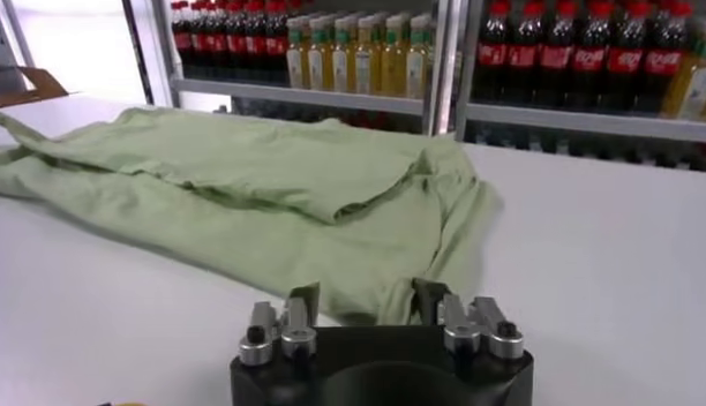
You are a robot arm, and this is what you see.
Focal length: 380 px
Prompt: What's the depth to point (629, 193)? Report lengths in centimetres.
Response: 37 cm.

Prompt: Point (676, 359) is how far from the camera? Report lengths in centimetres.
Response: 20 cm.

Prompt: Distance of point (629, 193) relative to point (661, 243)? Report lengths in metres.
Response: 0.09 m.

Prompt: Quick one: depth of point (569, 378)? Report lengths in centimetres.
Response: 19 cm.

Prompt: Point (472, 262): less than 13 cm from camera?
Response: No.

